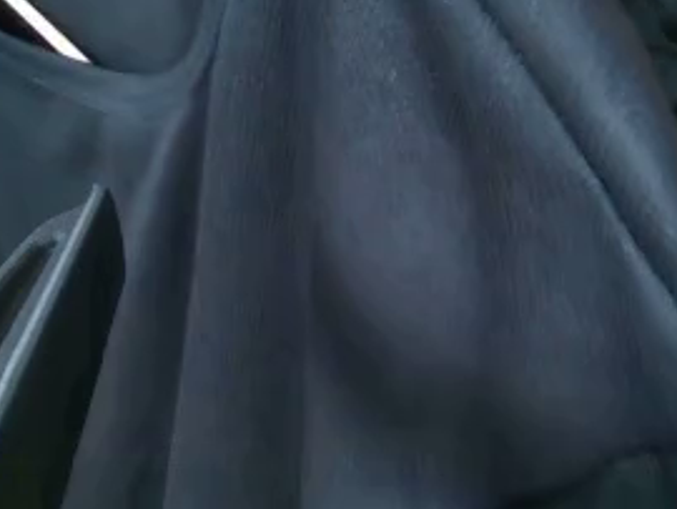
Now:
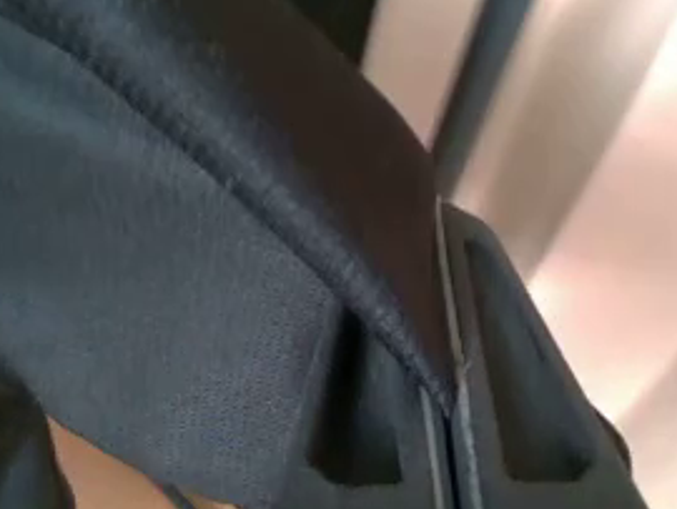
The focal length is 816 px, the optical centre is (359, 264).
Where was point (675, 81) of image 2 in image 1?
out of view
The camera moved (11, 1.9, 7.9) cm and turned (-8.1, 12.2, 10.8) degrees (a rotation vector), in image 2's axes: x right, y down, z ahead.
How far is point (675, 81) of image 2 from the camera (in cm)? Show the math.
Same point in image 1: out of view, so can't triangulate
Estimated depth ≈ 46.3 cm
